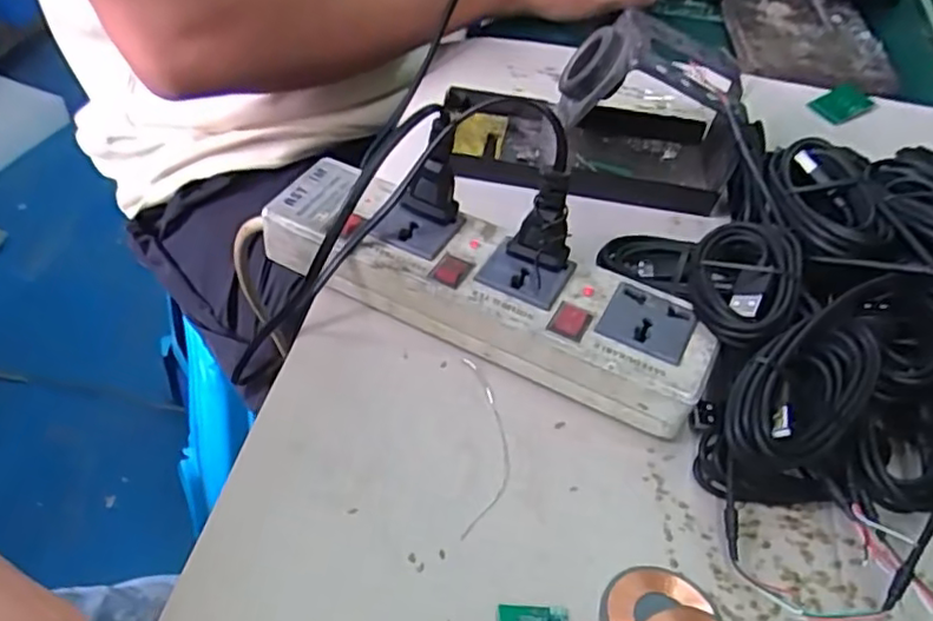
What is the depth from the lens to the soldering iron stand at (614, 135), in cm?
37.7
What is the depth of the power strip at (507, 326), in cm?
31.6
